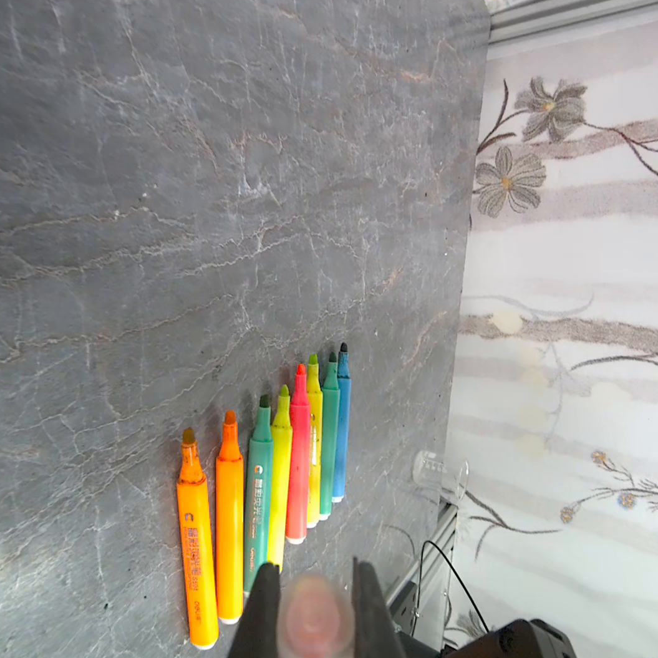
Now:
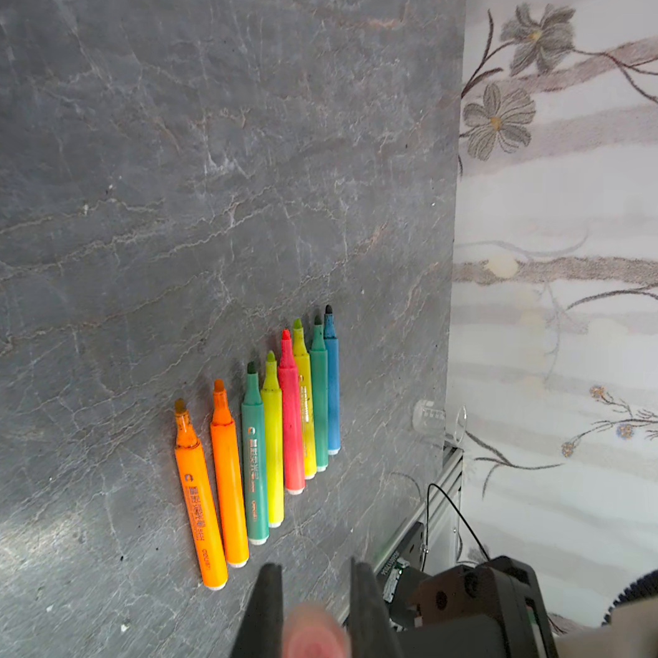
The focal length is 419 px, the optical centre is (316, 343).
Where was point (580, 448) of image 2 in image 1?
[579, 515]
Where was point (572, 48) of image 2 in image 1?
[583, 122]
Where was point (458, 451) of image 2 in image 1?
[452, 507]
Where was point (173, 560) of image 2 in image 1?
[161, 611]
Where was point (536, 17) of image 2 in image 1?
[550, 90]
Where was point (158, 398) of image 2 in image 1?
[166, 425]
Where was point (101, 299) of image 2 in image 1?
[120, 311]
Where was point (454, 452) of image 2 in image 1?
[448, 509]
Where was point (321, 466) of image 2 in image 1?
[324, 514]
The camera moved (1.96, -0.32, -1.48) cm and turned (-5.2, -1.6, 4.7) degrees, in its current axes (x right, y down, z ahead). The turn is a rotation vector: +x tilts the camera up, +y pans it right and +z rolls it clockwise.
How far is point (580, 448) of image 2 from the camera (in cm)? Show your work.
Match in image 1: (579, 515)
Lens distortion: small, but non-square pixels can throw off triangulation
Depth by eye ~ 66.2 cm
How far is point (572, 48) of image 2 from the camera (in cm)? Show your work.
Match in image 1: (583, 122)
Lens distortion: small, but non-square pixels can throw off triangulation
Depth by eye ~ 57.1 cm
